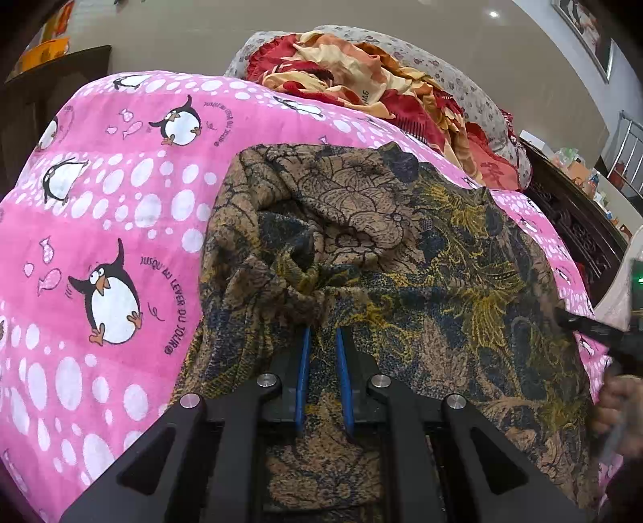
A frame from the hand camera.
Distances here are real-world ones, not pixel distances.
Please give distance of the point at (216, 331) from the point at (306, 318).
0.039 m.
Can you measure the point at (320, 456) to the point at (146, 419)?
0.072 m.
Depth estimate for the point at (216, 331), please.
0.082 m.
